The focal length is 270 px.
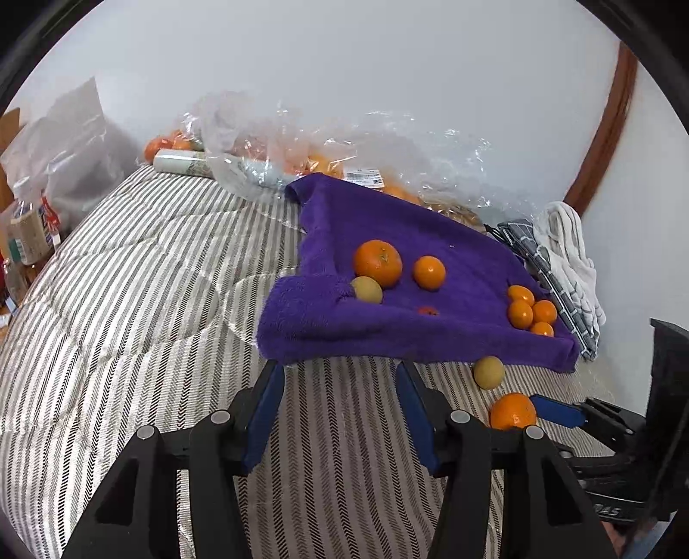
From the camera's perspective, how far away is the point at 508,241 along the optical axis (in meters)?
0.45

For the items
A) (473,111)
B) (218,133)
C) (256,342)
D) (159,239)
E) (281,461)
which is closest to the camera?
(281,461)

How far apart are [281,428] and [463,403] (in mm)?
130

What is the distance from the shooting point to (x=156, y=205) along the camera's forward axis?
0.21 m

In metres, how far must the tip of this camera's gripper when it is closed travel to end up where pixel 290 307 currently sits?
0.04

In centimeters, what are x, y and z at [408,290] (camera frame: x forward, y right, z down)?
(23.4, 6.1, -0.8)

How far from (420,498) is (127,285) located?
228 mm

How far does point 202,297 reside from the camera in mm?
159

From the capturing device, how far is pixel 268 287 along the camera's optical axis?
0.610ft

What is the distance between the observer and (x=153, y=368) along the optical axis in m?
0.11

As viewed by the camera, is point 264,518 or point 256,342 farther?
point 256,342

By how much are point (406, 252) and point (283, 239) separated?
0.441ft

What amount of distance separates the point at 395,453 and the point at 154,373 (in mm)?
139

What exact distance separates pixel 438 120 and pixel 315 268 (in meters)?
0.42

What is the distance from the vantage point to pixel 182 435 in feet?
0.21

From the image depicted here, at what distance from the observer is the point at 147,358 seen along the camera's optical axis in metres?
0.12

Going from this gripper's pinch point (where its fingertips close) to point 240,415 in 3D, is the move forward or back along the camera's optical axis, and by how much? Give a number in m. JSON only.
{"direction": "back", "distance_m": 0.055}

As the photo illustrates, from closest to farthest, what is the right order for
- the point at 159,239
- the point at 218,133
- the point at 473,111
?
the point at 159,239, the point at 218,133, the point at 473,111

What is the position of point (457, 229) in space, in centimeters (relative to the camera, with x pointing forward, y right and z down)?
(34.7, 16.9, -9.9)

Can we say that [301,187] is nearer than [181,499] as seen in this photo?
No

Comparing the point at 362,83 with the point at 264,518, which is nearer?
the point at 264,518

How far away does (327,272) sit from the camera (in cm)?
15.8

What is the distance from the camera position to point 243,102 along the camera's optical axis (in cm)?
26.3

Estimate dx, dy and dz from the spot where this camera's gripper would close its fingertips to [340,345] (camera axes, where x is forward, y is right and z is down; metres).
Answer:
(0.026, 0.000, -0.007)

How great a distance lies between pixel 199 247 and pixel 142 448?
17.2cm

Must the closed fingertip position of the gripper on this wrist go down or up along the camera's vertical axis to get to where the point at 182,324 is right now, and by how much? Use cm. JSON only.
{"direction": "up", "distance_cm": 1.9}

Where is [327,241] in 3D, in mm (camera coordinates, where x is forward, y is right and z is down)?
(187, -9, -41)
